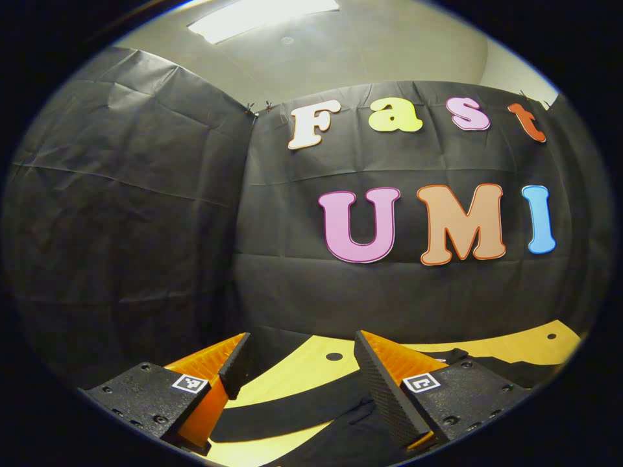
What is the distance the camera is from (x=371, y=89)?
0.722 meters

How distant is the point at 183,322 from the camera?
549 mm

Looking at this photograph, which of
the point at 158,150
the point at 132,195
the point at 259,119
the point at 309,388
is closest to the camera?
the point at 309,388

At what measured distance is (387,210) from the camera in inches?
25.63

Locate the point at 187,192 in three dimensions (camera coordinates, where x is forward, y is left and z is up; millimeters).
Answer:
(644, 454, 172)

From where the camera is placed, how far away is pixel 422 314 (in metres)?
0.571

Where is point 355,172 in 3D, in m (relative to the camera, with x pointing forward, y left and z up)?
(0.721, -0.166, 0.256)

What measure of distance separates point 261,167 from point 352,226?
56.5 centimetres

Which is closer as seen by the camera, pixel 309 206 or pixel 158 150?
pixel 158 150

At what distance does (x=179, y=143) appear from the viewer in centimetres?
58.9

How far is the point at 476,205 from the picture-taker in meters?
0.507

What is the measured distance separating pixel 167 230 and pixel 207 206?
0.221 metres

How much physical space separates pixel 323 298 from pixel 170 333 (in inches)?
22.44

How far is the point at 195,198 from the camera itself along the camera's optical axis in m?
0.680

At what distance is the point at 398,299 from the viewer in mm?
610

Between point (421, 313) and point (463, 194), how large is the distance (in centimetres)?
47.4

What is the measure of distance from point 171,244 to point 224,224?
11.13 inches

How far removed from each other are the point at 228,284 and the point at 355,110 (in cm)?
104.0

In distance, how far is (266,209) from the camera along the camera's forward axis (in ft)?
2.889

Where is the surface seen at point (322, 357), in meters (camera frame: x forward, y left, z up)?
(0.511, -0.035, -0.423)

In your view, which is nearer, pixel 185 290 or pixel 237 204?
pixel 185 290

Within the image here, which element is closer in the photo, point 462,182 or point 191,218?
point 462,182

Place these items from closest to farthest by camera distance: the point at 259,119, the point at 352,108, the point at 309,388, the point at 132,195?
the point at 309,388 → the point at 132,195 → the point at 352,108 → the point at 259,119
